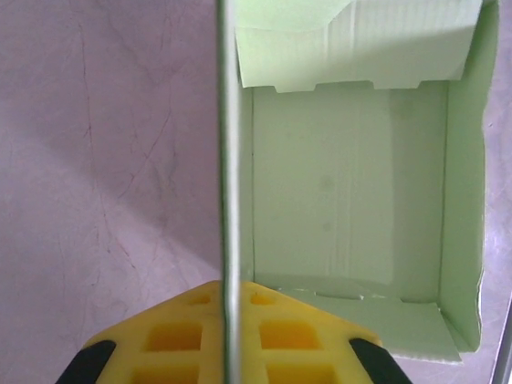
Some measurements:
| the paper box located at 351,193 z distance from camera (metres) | 0.196 |
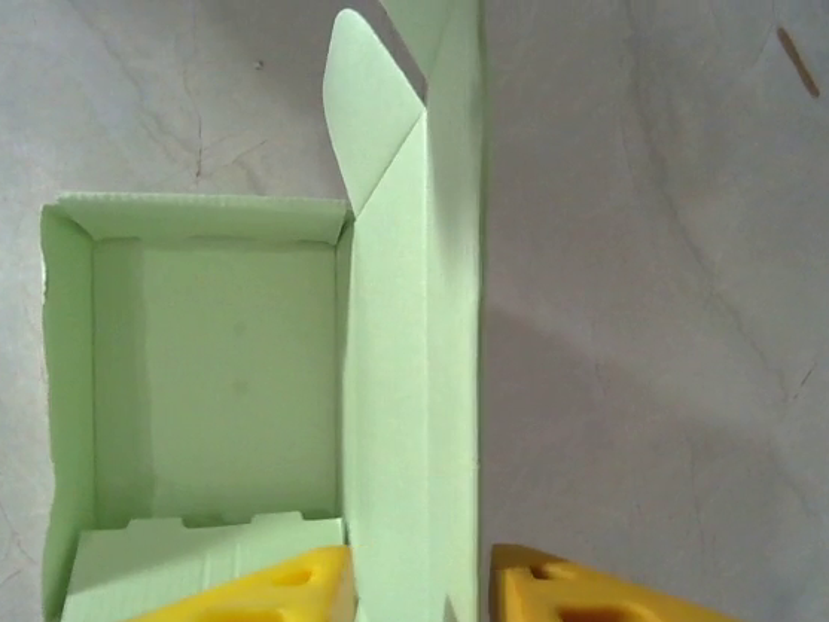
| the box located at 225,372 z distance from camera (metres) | 0.246 |
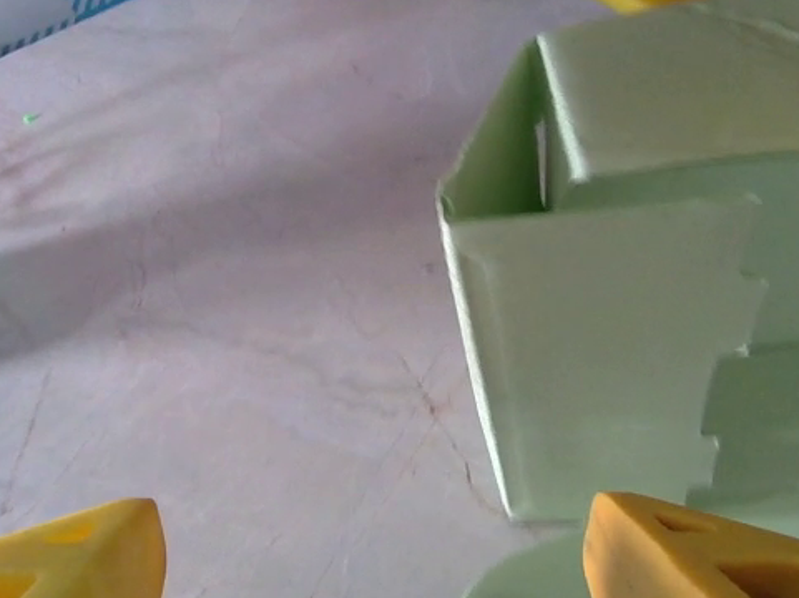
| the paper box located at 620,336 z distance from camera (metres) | 0.100 |
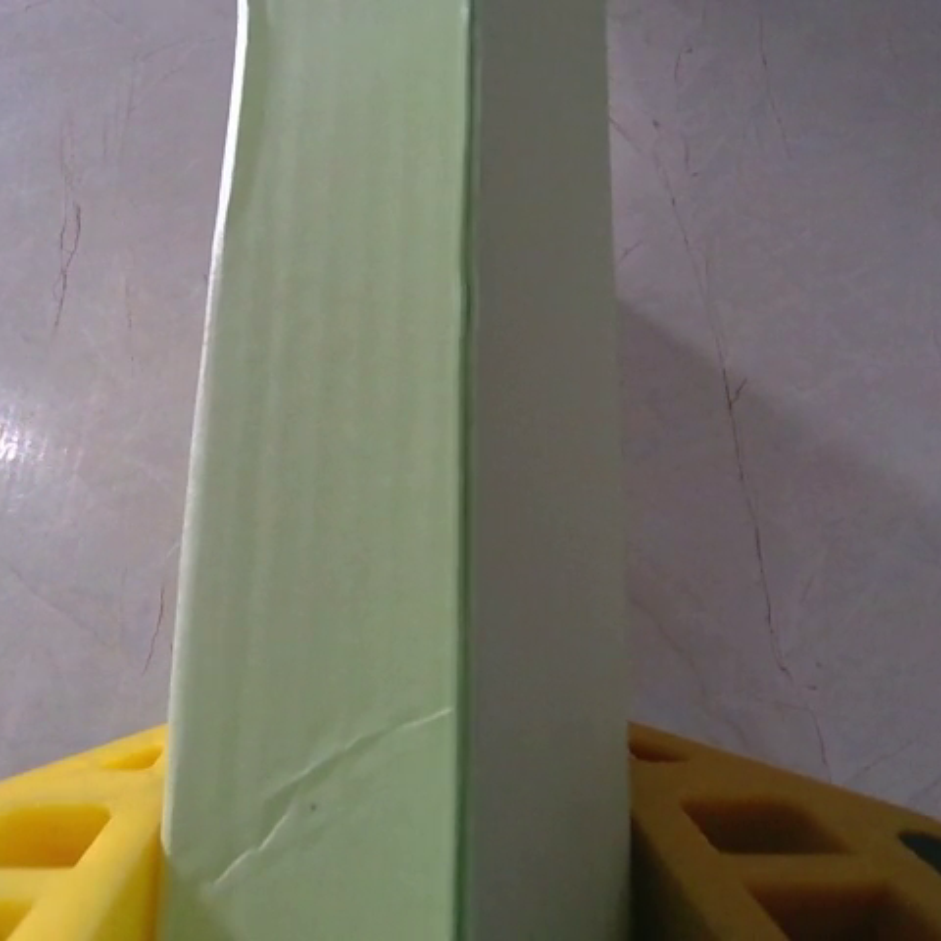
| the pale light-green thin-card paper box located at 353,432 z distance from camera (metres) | 0.066 |
